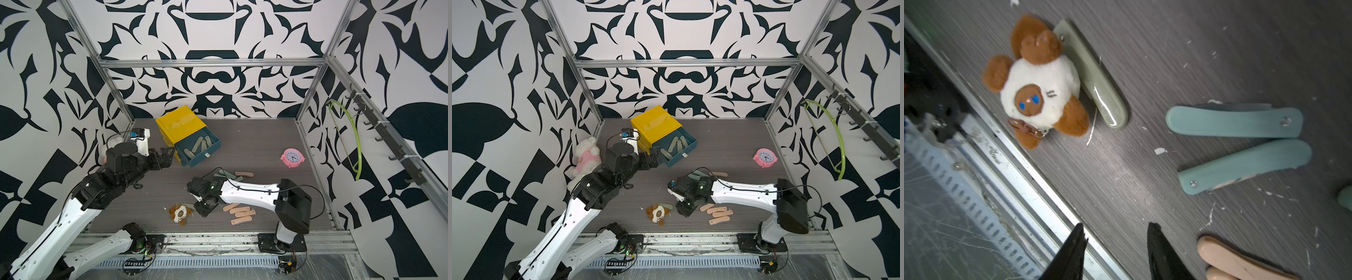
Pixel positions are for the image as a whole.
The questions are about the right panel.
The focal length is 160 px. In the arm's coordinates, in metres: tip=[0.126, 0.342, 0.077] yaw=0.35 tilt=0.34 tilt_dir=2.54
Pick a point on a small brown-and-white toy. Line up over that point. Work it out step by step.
Small brown-and-white toy: at (1039, 89)
Where the gripper would land: (1135, 180)
Gap right in the picture ≈ -0.070 m
Gap up in the picture ≈ 0.081 m
Picture right, in the arm's axes = (cos(yaw), sin(yaw)) = (cos(0.35), sin(0.35)) = (0.939, 0.343)
Picture up, in the arm's axes = (-sin(yaw), cos(yaw)) = (-0.343, 0.939)
Move = gap right * picture right + gap up * picture up = -0.070 * (0.939, 0.343) + 0.081 * (-0.343, 0.939) = (-0.094, 0.052) m
Goal = tip + move = (0.126, 0.342) + (-0.094, 0.052) = (0.032, 0.394) m
Distance to move = sqrt((-0.094)^2 + 0.052^2) = 0.107 m
Lined up before moving (within 0.02 m)? 0.107 >= 0.02, so no
